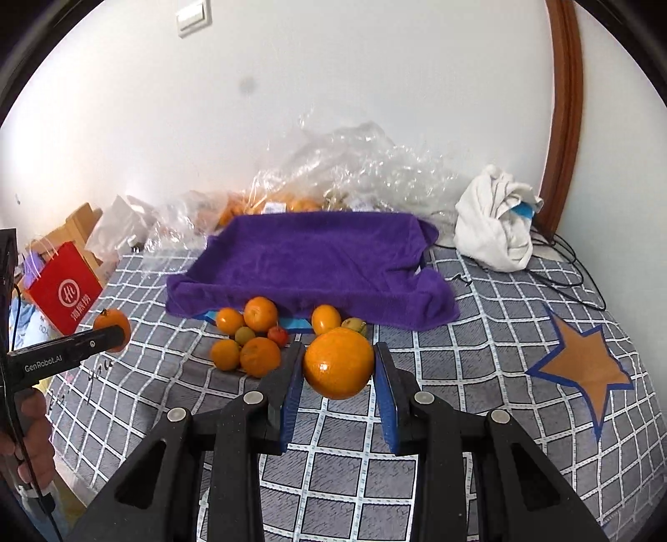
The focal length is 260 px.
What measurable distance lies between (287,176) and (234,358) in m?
0.40

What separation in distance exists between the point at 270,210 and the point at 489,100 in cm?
52.3

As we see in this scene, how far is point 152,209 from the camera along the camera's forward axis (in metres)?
0.62

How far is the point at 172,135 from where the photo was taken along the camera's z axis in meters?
0.47

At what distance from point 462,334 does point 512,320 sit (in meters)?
0.08

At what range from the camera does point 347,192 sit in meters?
0.48

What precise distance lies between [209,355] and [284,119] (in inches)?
18.42

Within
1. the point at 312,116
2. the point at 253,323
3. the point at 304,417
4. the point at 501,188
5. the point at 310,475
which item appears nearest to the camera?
the point at 310,475

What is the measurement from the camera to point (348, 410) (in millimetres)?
209

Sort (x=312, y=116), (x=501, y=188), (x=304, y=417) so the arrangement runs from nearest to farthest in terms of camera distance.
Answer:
1. (x=304, y=417)
2. (x=501, y=188)
3. (x=312, y=116)

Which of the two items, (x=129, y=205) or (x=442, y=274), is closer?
(x=442, y=274)

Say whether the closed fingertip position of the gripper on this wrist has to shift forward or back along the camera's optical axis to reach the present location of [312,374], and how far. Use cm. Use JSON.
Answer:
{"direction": "back", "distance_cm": 3.0}

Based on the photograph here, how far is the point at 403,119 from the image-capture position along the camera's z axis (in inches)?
16.94

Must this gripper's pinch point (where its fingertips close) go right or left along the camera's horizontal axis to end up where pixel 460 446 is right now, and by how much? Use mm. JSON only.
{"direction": "right", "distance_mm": 31}

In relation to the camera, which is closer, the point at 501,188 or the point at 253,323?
the point at 253,323

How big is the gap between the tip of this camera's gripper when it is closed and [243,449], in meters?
0.08

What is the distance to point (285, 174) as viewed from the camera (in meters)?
0.50

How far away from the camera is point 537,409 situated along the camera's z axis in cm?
17.0

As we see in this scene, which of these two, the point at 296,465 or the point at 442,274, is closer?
the point at 296,465

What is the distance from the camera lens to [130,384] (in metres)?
0.22

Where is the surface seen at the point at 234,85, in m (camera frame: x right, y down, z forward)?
(-0.222, -0.426, 0.396)

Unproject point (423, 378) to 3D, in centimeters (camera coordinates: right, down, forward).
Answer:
(8.1, 9.0, 22.4)

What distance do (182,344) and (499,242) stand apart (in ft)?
1.45

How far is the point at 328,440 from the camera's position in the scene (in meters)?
0.18

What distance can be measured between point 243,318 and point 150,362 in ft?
0.47

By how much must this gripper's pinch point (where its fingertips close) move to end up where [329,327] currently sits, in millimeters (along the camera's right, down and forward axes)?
(-10, 8, 133)

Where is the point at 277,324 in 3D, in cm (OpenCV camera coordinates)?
(-6.8, 4.6, 28.3)
